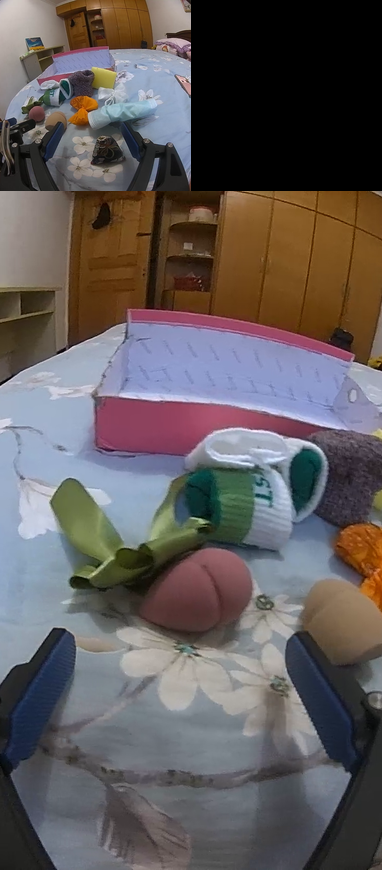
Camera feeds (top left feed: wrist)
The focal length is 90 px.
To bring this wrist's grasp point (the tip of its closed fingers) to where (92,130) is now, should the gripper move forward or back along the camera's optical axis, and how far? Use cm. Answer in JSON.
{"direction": "forward", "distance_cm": 2.9}

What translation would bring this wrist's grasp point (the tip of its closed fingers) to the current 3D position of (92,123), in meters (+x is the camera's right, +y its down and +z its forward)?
(-0.003, 0.004, 0.014)

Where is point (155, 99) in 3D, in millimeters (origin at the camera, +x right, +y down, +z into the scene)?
(143, 9, 180)

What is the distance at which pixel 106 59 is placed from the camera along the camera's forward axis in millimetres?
381

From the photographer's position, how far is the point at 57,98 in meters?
0.211

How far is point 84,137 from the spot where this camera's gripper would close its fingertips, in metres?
0.041

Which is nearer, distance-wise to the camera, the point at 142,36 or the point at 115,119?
the point at 115,119

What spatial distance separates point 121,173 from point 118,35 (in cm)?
306.0

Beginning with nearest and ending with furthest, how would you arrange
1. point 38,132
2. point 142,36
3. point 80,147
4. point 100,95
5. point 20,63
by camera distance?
point 80,147
point 38,132
point 100,95
point 20,63
point 142,36

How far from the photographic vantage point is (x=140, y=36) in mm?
2181

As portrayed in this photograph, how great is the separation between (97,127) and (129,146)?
69mm

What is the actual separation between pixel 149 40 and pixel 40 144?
3.390 m

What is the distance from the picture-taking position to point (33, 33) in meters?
1.232

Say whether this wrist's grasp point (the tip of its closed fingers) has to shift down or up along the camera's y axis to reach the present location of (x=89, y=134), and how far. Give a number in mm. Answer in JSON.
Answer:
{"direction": "down", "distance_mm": 28}

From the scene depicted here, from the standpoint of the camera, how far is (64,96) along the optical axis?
0.771 feet

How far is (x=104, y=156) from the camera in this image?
0.322 ft

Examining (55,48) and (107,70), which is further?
(55,48)

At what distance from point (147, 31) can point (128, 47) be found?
0.971 metres

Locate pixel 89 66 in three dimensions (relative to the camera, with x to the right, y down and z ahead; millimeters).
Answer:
(-29, -136, 408)

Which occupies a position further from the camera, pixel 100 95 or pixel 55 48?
pixel 55 48

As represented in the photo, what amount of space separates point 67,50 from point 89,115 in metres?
3.474

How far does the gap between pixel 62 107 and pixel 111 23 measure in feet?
9.842

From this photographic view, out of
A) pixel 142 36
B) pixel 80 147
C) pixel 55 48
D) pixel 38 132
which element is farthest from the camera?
pixel 142 36

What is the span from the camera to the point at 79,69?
0.399 meters

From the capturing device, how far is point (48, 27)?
1722 millimetres

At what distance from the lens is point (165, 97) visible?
0.178 meters

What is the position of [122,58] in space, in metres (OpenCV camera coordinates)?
(0.182, -0.252, 0.566)
